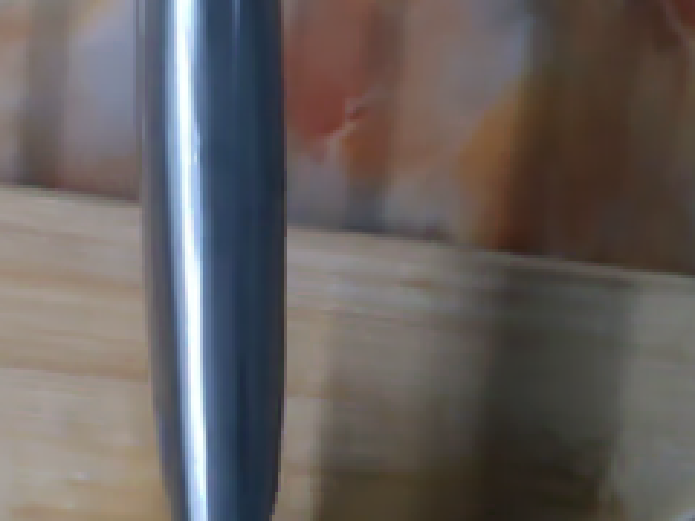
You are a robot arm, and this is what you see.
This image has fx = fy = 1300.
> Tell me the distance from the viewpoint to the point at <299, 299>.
30.3 centimetres
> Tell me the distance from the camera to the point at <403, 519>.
31.0 centimetres
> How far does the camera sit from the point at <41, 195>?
29.6 centimetres
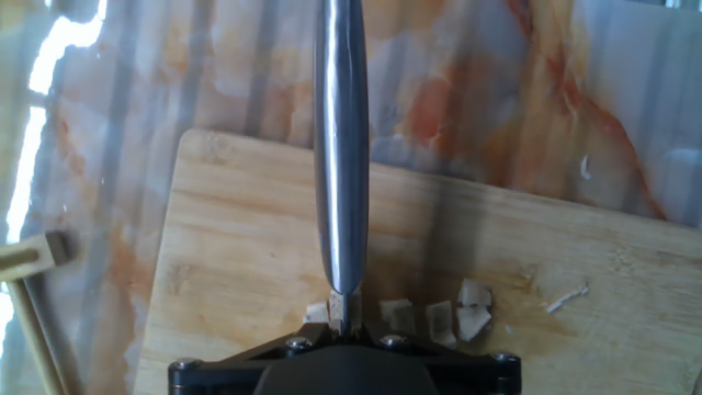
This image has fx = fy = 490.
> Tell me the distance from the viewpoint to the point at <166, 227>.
28.7 centimetres
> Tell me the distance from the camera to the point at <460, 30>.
30.2 centimetres
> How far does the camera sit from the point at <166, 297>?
28.8 centimetres
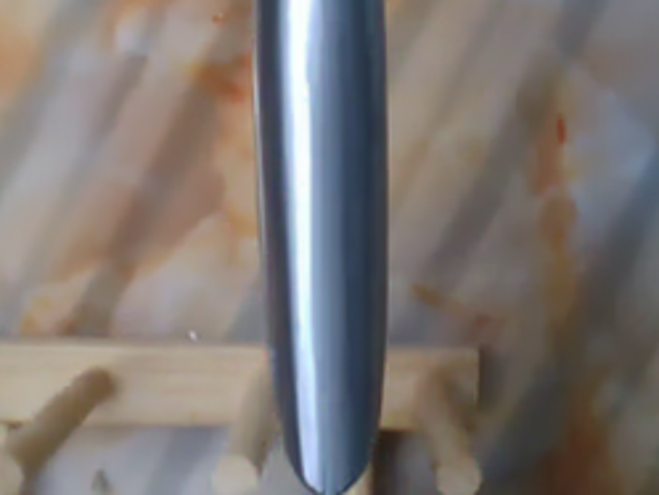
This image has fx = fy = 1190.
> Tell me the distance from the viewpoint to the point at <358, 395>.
15.4 centimetres
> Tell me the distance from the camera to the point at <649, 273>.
32.4 centimetres
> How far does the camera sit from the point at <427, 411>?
29.6 centimetres
